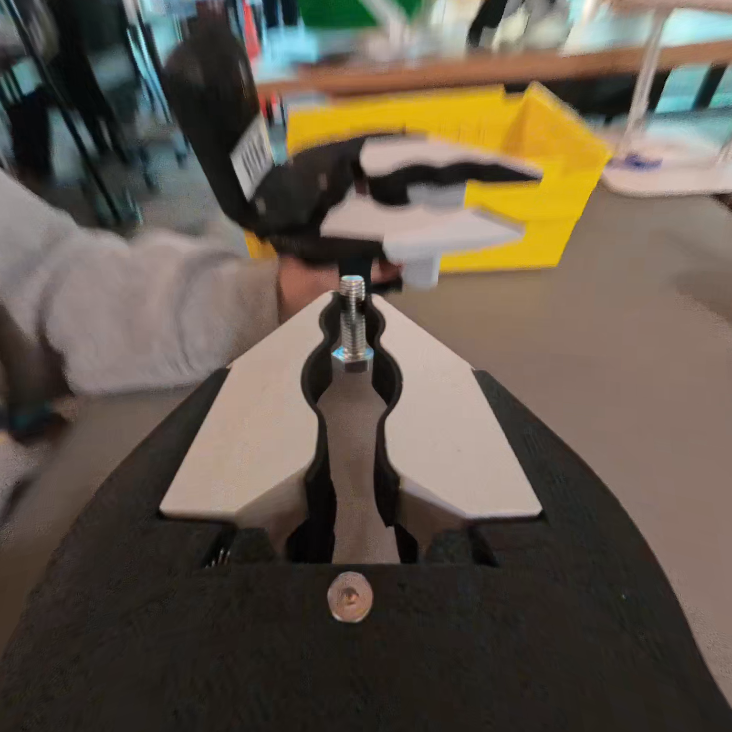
The grey table at (639, 392) and the yellow bin at (543, 215): which one is nearer to the camera?
grey table
The spot at (463, 83) and the spot at (231, 130): which one is nearer to the camera?
spot at (231, 130)
The spot at (387, 78) and the spot at (439, 37): which one is nearer to the camera?
spot at (387, 78)
